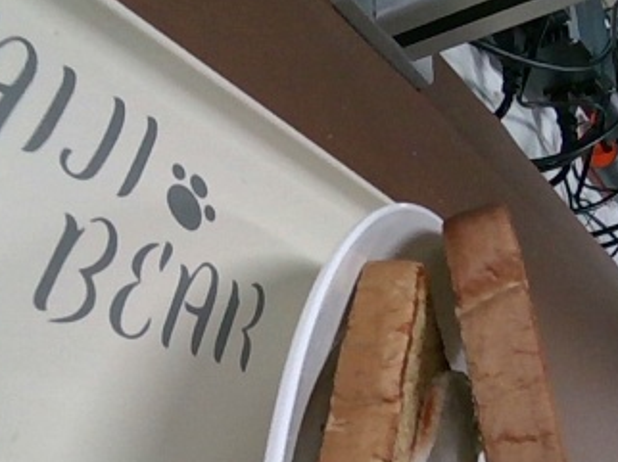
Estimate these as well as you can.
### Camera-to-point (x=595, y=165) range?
68.2 cm

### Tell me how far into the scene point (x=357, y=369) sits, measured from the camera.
17.8 cm

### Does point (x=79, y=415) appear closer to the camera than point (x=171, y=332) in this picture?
yes

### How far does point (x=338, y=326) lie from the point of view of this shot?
18.8 cm

